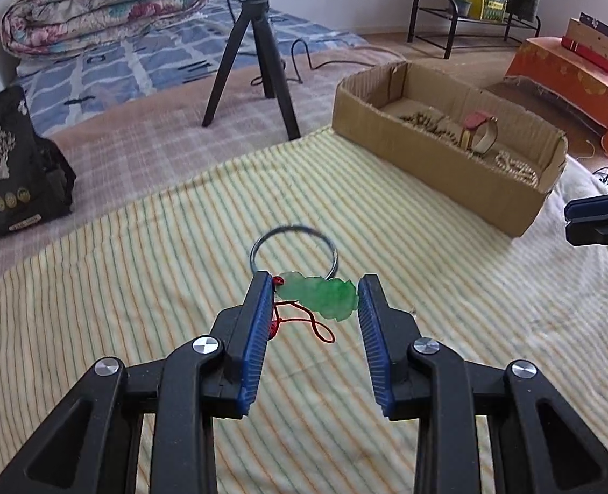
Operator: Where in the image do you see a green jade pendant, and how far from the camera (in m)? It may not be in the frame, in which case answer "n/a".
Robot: (x=324, y=295), 0.123 m
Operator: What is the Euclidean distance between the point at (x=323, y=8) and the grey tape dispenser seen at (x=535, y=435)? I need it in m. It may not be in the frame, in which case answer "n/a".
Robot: n/a
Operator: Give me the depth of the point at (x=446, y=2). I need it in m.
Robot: 1.608 m
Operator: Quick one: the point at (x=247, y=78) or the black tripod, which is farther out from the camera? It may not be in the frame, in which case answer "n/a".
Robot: the point at (x=247, y=78)
